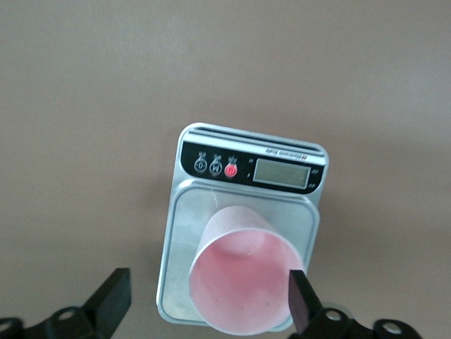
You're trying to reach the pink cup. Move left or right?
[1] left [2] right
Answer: [2]
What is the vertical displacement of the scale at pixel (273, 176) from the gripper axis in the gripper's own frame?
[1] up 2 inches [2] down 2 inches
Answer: [1]
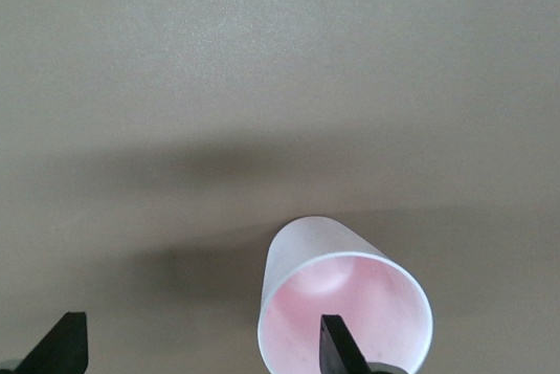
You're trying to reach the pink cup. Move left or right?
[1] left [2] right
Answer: [2]
